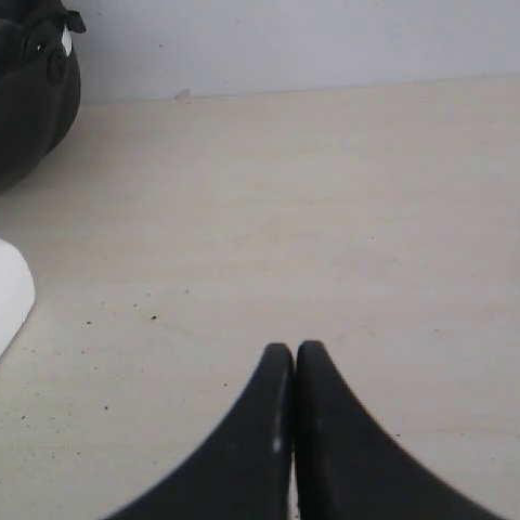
### Please say if the helmet at (0, 114) is on the left or right of the tool.
Left

### gripper pushed 20 centimetres where it points... still short of the helmet at (0, 114)?
Yes

